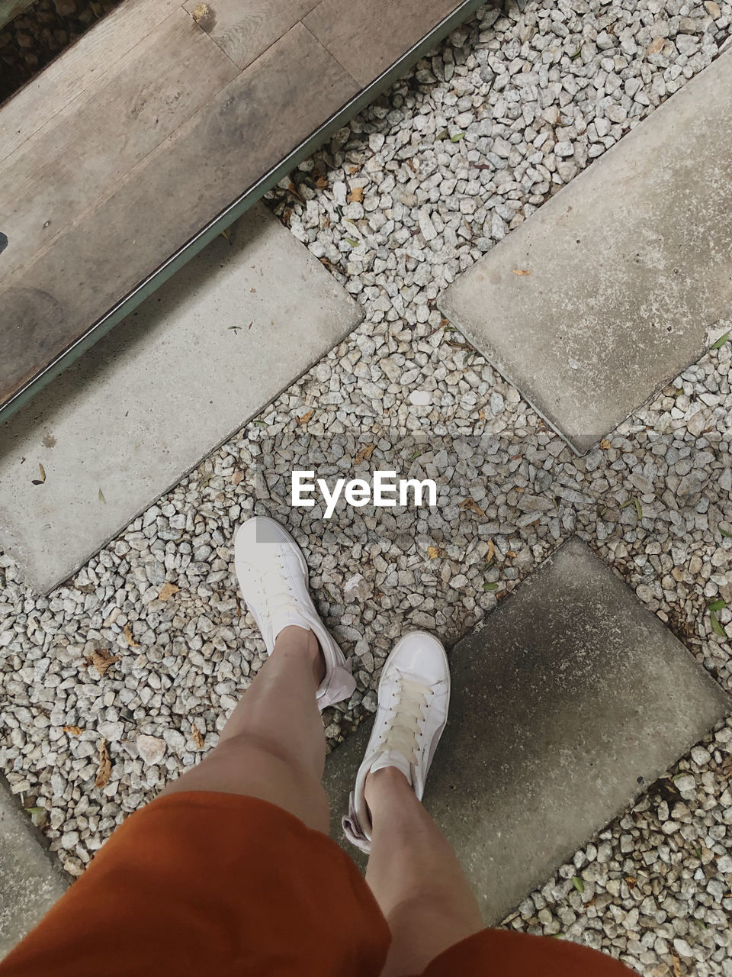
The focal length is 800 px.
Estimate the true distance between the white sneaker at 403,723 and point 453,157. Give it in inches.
27.4in or so.

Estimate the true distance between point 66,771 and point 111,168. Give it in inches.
28.2in or so.

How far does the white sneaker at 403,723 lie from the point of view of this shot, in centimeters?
I'd estimate 92.1cm.

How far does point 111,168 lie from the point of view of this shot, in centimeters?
88.4cm.

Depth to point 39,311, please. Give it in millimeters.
886mm, roughly.

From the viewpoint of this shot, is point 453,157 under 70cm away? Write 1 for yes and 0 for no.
0

